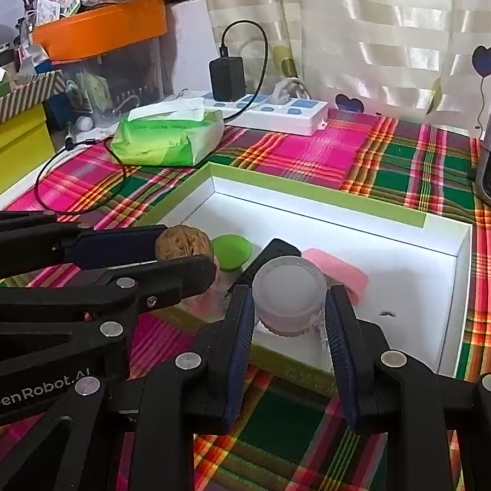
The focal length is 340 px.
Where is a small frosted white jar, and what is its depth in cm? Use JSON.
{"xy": [288, 296], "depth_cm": 11.8}
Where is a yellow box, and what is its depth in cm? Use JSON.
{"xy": [1, 156], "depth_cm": 36.4}
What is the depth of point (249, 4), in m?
0.453
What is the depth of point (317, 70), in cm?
48.6
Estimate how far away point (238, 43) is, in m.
0.513
